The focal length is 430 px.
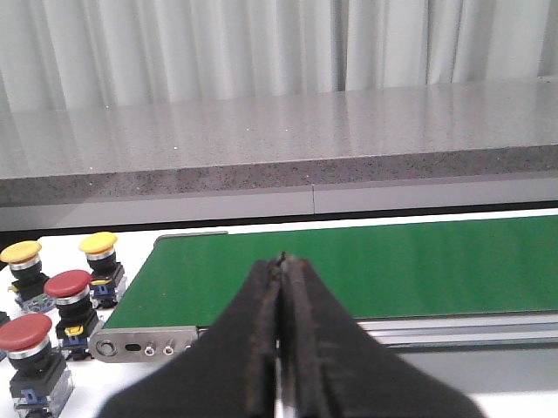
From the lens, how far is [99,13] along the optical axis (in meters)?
1.00

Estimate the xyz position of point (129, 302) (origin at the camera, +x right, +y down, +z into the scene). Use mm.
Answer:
(-123, 93, 352)

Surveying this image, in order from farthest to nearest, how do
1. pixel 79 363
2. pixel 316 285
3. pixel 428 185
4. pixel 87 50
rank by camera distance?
pixel 87 50 → pixel 428 185 → pixel 79 363 → pixel 316 285

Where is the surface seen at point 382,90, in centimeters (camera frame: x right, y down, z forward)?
(26.2, -25.5, 109.5)

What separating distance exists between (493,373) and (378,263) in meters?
0.12

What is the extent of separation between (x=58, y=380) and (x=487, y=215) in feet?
1.78

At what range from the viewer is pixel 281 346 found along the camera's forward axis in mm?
105

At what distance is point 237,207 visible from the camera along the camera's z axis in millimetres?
631

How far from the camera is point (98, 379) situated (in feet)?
1.21

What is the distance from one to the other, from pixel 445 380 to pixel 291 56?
0.87 metres

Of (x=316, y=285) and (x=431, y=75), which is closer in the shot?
(x=316, y=285)

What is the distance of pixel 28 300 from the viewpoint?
0.45 metres

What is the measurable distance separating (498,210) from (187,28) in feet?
2.58

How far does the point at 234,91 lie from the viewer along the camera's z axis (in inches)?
42.98

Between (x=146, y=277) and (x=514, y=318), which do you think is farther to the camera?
(x=146, y=277)

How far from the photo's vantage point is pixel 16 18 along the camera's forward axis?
3.282 ft

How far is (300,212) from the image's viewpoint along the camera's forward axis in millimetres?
632

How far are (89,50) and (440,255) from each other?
3.200 feet

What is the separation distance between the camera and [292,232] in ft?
1.46

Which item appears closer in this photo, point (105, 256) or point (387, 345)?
point (387, 345)

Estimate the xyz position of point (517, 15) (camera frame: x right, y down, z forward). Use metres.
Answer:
(0.571, -0.420, 1.035)

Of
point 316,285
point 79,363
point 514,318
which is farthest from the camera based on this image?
point 79,363

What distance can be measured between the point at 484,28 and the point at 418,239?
2.825 feet
